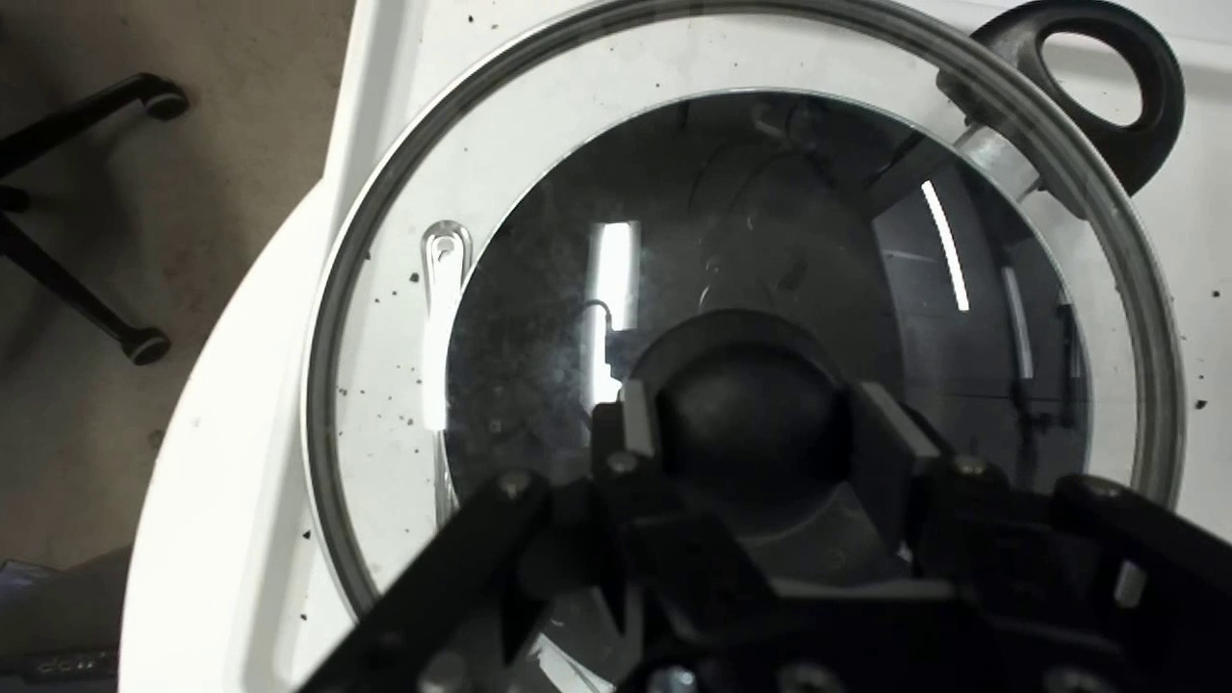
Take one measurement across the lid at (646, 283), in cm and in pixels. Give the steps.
Actual size ≈ 24.0 cm
Edges: (313, 331), (1134, 215)
Size in the image = √((1134 − 313)² + (331 − 215)²) = 829 px
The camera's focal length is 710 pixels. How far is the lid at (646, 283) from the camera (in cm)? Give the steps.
Depth = focal length × actual size ÷ size in the image = 710 × 24.0 ÷ 829 = 20.6 cm
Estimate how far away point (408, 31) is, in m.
0.405
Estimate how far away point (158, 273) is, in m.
1.282
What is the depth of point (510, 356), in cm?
21.3
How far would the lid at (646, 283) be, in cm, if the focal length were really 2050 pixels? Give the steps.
Depth = focal length × actual size ÷ size in the image = 2050 × 24.0 ÷ 829 = 59.3 cm
